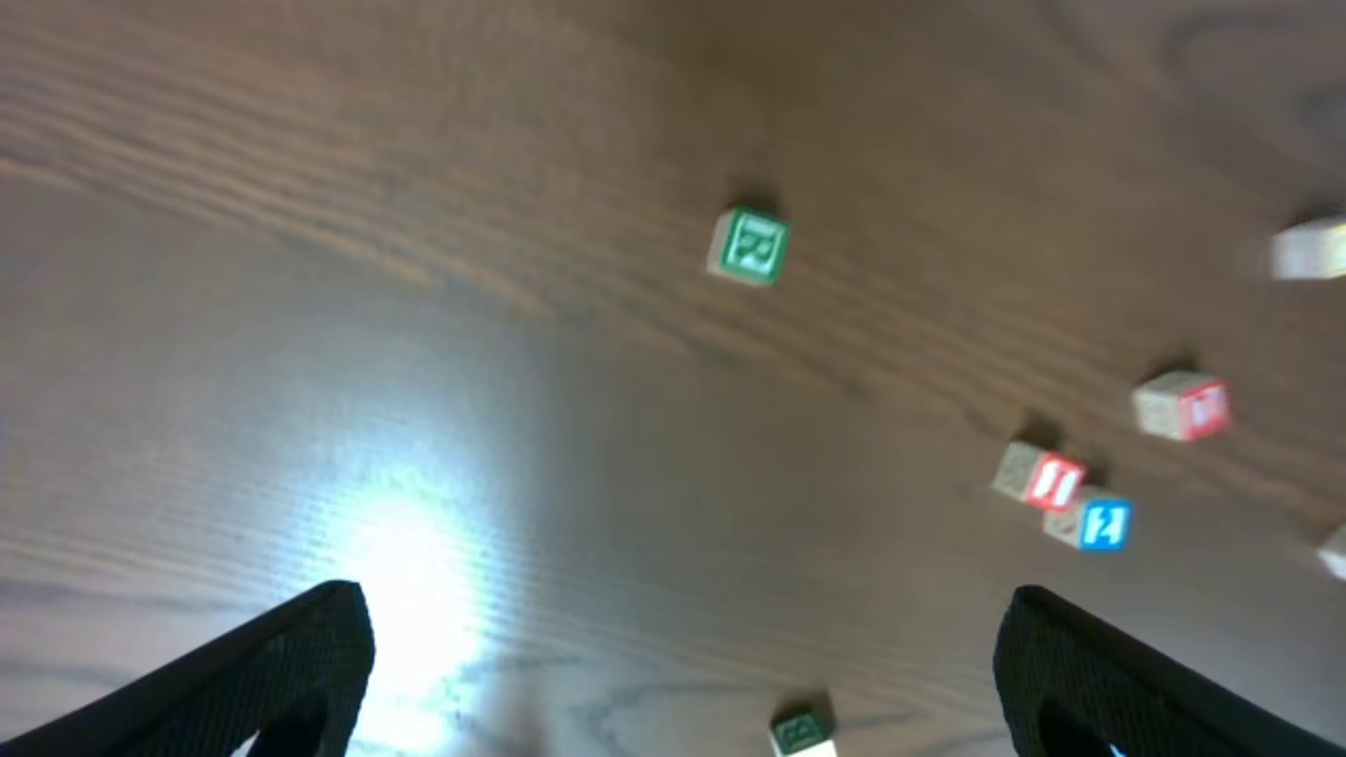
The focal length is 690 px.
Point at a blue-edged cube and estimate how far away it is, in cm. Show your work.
Location: (1090, 524)
Edge pixels: (1087, 486), (1087, 549)
Apparent span = 549 - 486 = 63 px
Physical span ≈ 3.7 cm
Depth = focal length · physical span / apparent span = 690 · 3.7 / 63 = 40.5 cm
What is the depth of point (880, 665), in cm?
41.8
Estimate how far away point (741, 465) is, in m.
0.38
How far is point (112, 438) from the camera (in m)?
0.33
